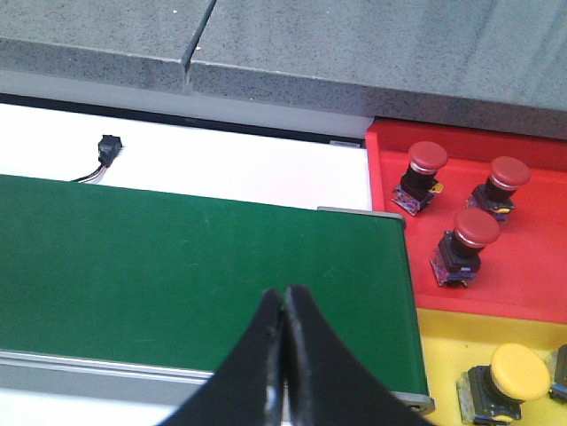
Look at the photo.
- Which sideways nudge to the yellow button near (520, 374) is the risky one with the domed red button near (428, 155) nearby, right or left from the camera's view?
- Left
- From the camera's perspective, is 'to the right of the domed red button near (428, 155)' a wrong description of where the yellow button near (520, 374) is?
- No
